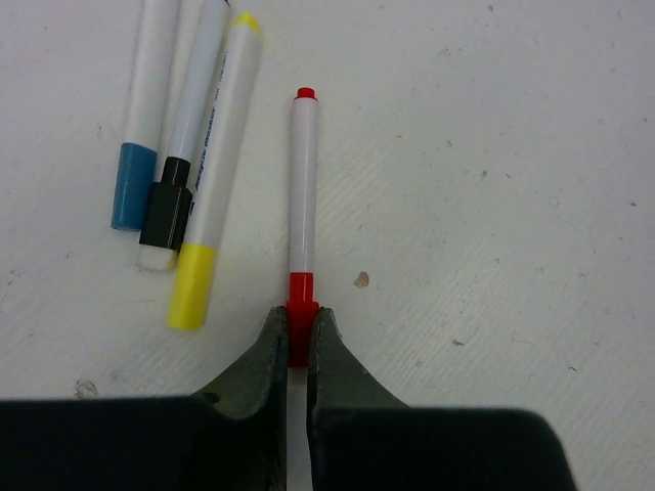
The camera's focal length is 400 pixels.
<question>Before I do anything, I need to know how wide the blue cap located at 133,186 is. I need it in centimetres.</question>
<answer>1.1 centimetres.</answer>
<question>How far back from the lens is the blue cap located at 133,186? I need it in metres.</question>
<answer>0.140 metres.</answer>
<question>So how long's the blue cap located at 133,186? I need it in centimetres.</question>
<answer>3.1 centimetres.</answer>
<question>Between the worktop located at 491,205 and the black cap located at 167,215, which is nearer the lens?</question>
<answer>The black cap.</answer>
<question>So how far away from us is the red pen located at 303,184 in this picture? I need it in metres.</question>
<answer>0.152 metres.</answer>
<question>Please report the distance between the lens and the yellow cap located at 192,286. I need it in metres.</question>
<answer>0.142 metres.</answer>
